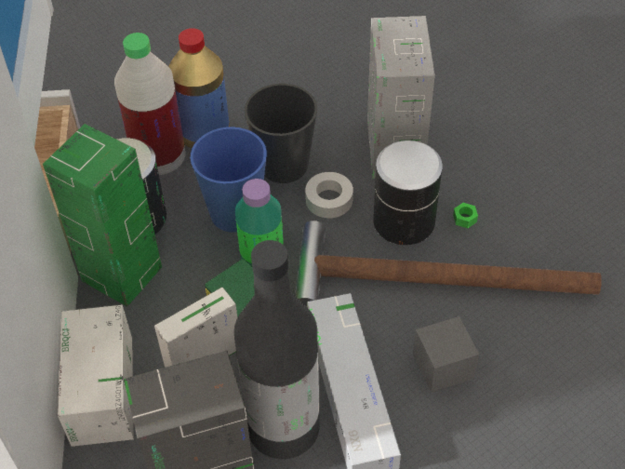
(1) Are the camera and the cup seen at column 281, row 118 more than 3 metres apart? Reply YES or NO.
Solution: NO
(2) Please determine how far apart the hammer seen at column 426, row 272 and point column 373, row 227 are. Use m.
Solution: I'd say 0.104 metres.
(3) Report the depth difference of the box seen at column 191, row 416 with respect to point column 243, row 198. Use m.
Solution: Just about -0.232 metres.
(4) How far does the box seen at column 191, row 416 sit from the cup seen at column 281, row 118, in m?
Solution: Close to 0.493 metres.
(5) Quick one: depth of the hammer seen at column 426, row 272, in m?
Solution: It's about 1.162 metres away.
